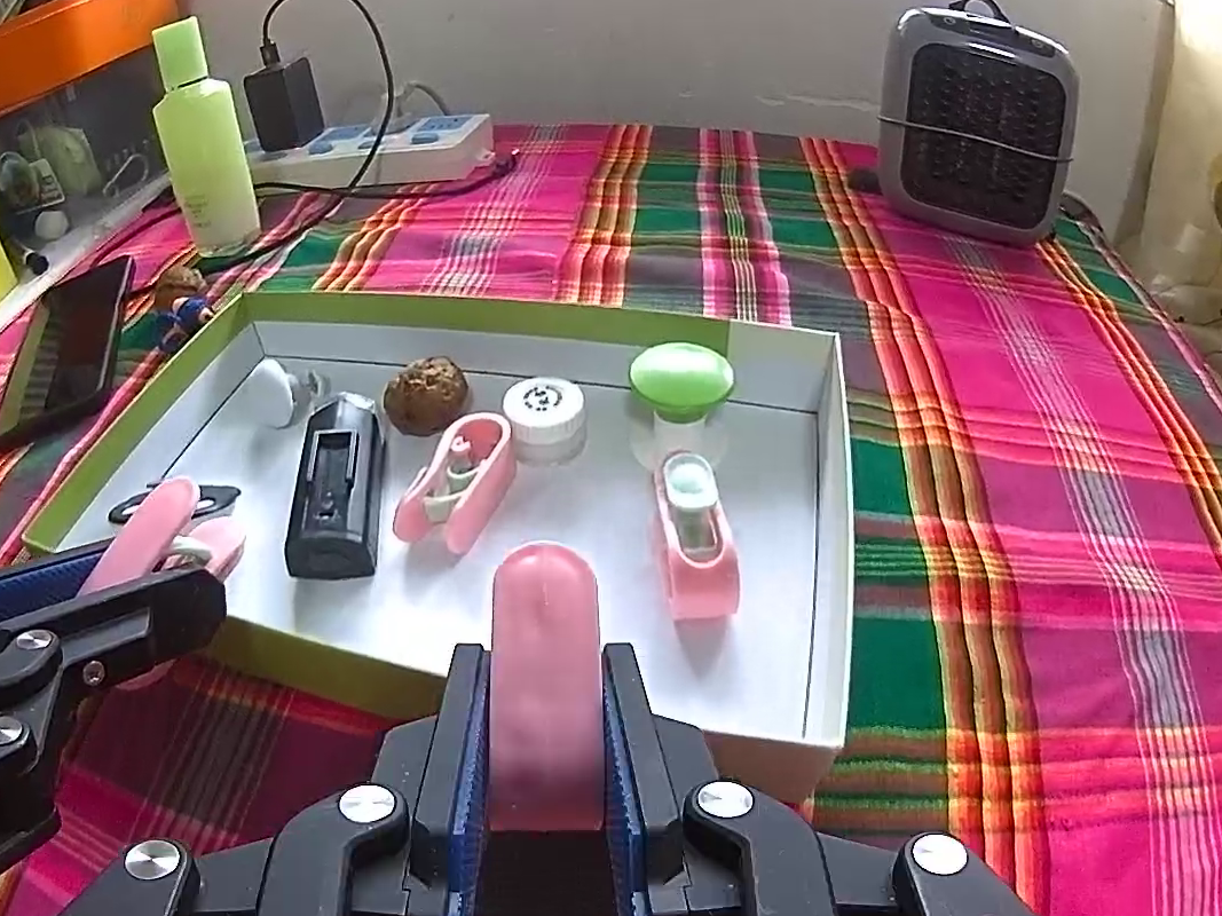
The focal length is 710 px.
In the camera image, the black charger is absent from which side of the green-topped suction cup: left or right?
right
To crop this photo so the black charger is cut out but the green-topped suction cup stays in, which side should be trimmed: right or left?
left
